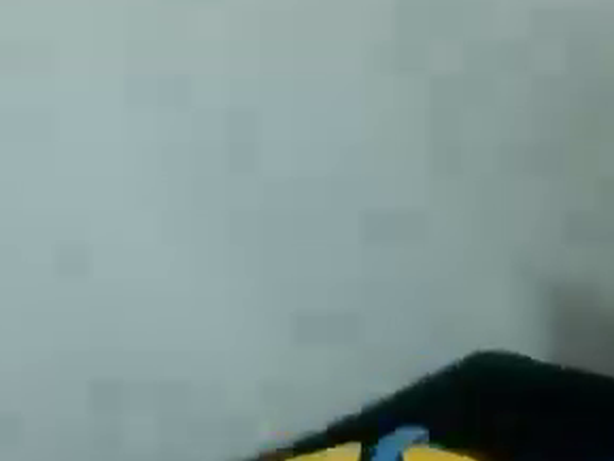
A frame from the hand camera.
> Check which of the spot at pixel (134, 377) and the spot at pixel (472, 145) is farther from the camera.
the spot at pixel (472, 145)
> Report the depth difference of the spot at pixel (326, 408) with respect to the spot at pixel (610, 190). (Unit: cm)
-24 centimeters
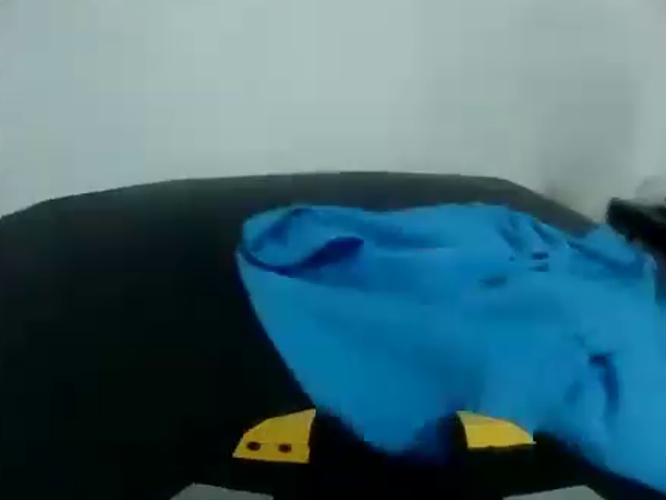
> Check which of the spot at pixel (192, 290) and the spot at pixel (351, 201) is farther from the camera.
the spot at pixel (351, 201)
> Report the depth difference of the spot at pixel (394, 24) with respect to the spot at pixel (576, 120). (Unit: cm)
-20 centimeters
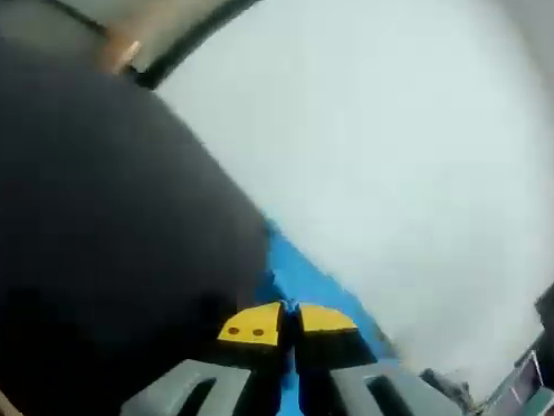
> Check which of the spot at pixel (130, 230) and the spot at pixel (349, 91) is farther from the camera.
the spot at pixel (349, 91)
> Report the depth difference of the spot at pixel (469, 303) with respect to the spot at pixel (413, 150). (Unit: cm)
17 centimeters
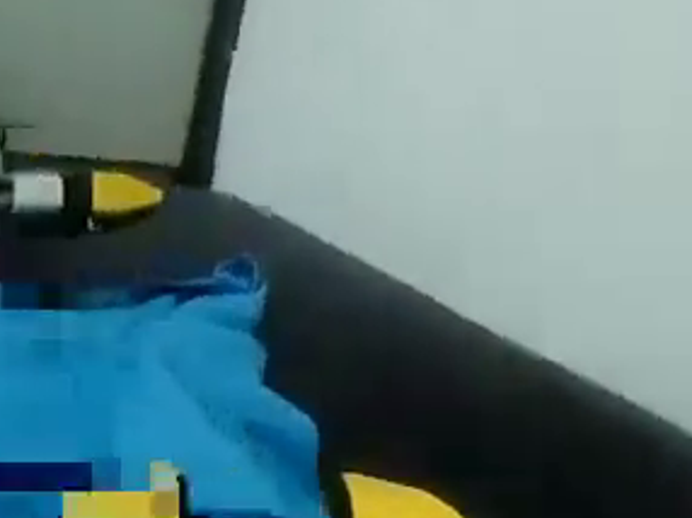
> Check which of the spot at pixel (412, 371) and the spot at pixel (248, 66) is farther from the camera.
the spot at pixel (248, 66)
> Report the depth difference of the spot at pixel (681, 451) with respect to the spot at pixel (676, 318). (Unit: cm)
-6 centimeters
